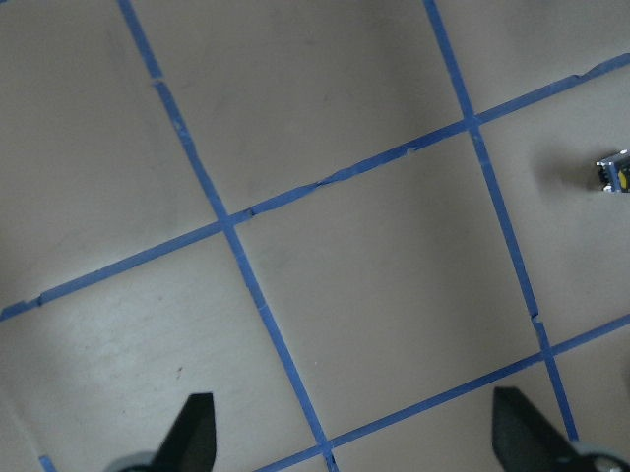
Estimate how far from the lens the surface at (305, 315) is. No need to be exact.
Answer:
17 in.
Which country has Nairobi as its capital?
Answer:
Nairobi is the capital of Kenya.
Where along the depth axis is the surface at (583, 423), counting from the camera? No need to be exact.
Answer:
19 in.
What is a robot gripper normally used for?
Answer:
Grasping and moving objects
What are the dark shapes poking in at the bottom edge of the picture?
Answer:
They look like the fingers of the gripper that the camera is mounted on.
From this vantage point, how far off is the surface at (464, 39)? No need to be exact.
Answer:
16 in.
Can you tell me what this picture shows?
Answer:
A pale, speckled surface is divided into a grid by blue lines, with a small dark object partly in view at one side and dark gripper parts along the bottom.
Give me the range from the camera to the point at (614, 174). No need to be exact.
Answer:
16 in.
